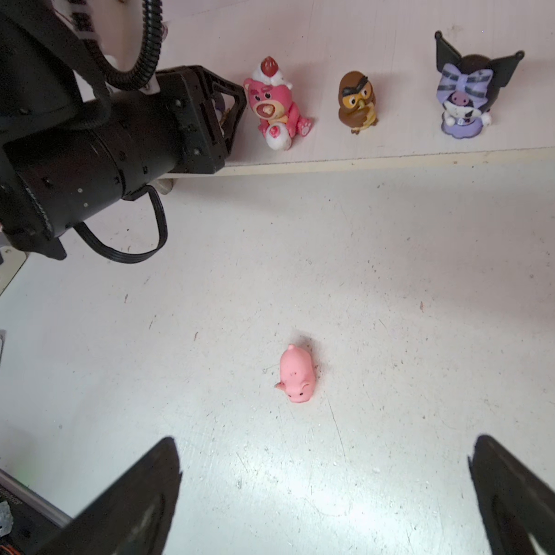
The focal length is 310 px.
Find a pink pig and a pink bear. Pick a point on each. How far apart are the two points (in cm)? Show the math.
Pink pig: pixel (297, 366), depth ≈ 28.6 cm
Pink bear: pixel (269, 91), depth ≈ 25.2 cm
Offset in the image plane ≈ 21.8 cm
Depth offset = 28.6 - 25.2 = 3.4 cm
Total distance = sqrt(offset in the image plane^2 + depth offset^2) = sqrt(21.8^2 + 3.4^2) = 22.1 cm
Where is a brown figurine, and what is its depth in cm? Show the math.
Pixel: (358, 116)
Edge pixels: (339, 104), (375, 100)
Size in the image = sqrt((375 - 339)^2 + (104 - 100)^2) = 36 px
True size ≈ 2.9 cm
Depth = focal length * true size / size in the image = 310 * 2.9 / 36 = 25.0 cm
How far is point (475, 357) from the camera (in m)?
0.266
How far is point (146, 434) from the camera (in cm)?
34.7
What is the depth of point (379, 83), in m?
0.281
